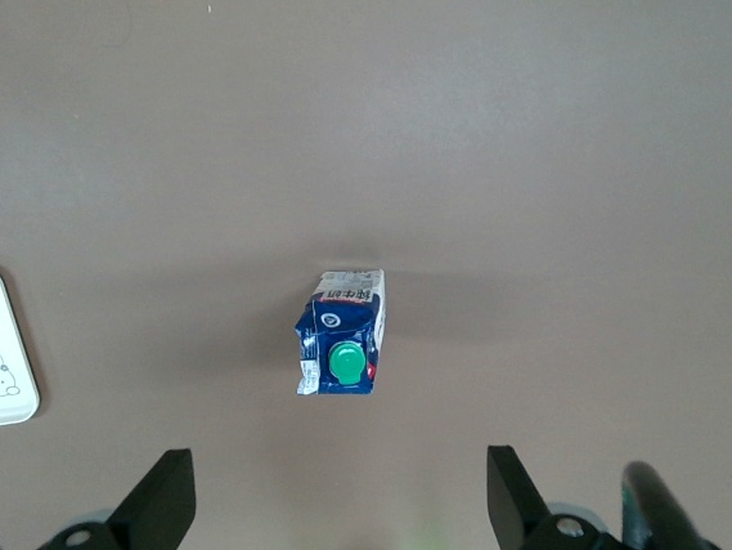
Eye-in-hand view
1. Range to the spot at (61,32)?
579 mm or so.
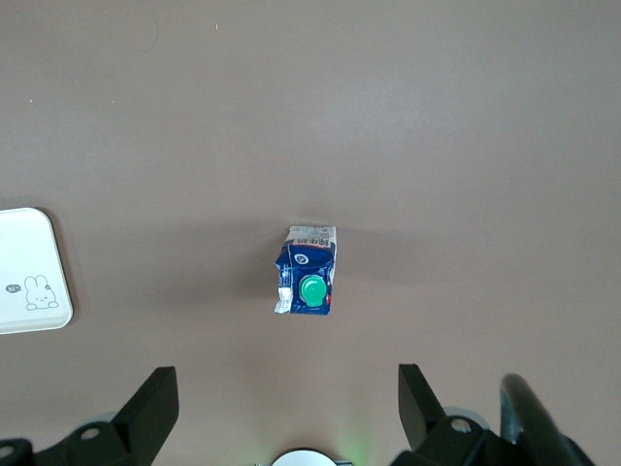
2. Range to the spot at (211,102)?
596 mm or so.
